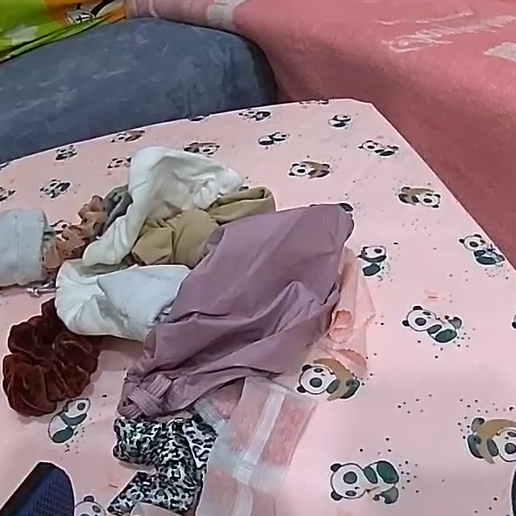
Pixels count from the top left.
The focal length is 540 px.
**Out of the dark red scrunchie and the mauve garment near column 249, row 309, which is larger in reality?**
The mauve garment.

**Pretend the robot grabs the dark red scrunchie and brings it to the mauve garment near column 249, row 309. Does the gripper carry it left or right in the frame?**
Right.

